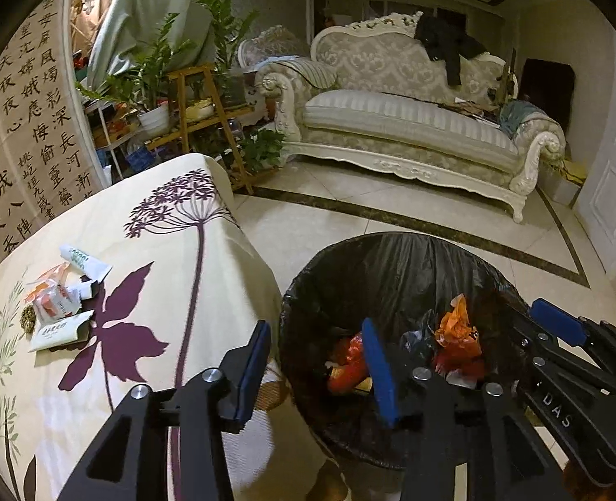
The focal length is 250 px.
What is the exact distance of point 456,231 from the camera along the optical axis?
1128 millimetres

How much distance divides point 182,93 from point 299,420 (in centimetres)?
118.3

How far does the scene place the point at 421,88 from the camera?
141.2 centimetres

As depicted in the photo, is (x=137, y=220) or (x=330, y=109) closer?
(x=137, y=220)

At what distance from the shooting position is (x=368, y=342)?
4.00 inches

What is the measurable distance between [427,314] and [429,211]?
1.122m

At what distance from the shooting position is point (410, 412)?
0.191ft

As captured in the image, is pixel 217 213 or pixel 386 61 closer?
pixel 217 213

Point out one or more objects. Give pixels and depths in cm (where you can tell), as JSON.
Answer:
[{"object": "table", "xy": [156, 300], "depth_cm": 15.2}, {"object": "white packet", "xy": [59, 331]}, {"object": "white tube", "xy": [84, 261]}, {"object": "black liner", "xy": [395, 254], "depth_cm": 30.7}, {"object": "calligraphy screen", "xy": [24, 143]}, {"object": "pale sofa", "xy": [407, 122], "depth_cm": 112.3}]

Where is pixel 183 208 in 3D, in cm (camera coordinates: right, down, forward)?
(-12.3, -4.3, 22.7)

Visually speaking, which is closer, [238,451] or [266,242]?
[238,451]

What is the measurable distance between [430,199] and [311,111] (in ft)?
2.781

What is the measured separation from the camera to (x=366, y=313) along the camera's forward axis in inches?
12.36

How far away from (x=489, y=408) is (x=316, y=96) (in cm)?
158.4

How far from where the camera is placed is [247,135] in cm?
133.2

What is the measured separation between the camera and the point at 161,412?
0.059 m

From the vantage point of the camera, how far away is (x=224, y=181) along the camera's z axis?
39.7cm

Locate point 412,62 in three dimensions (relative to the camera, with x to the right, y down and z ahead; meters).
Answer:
(0.734, -1.368, 1.331)
